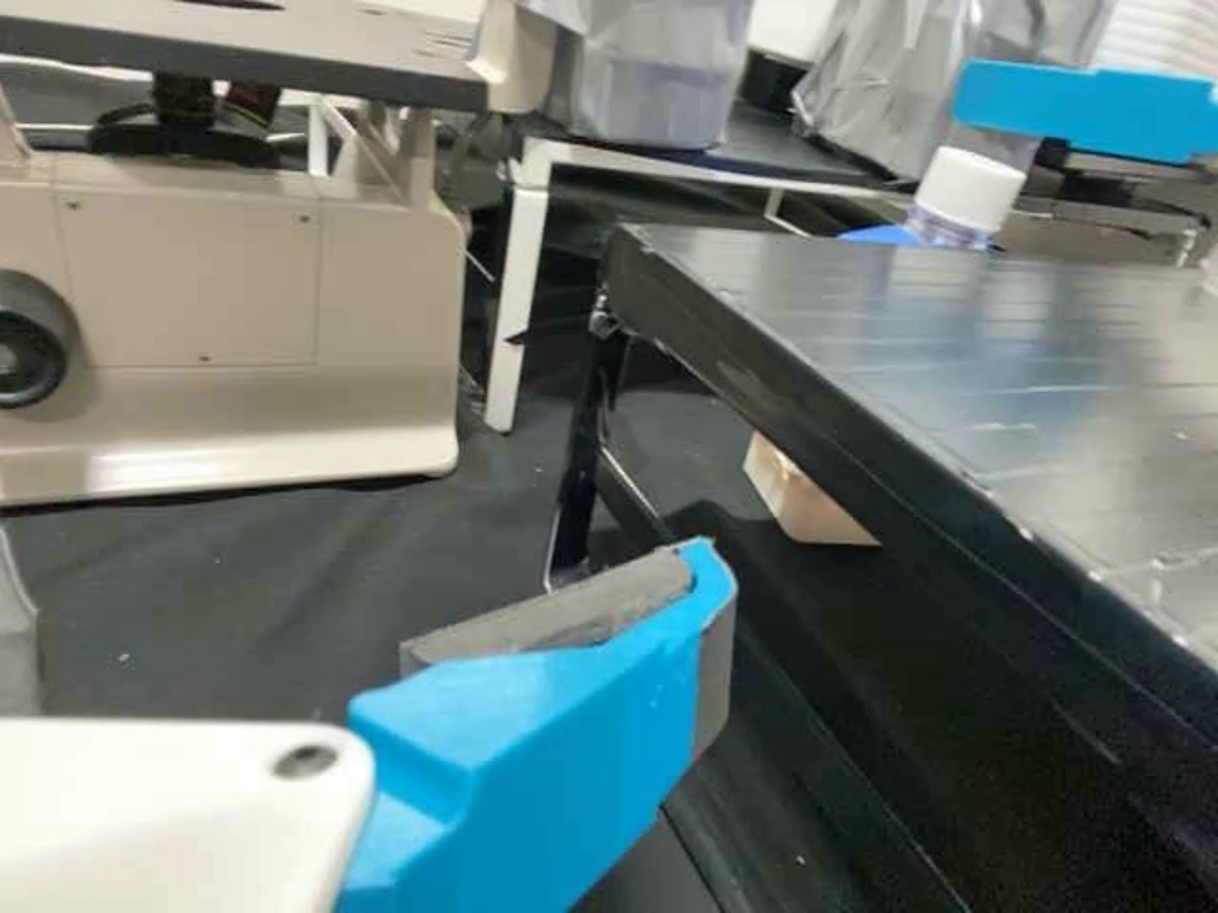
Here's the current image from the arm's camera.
**Question:** Estimate depth: the white cap at 971,189. Report lengths in inches.
**Answer:** Approximately 14.1 inches

**Question:** In this image, is the white cap at 971,189 narrower than 3.2 inches? Answer yes or no.
**Answer:** Yes

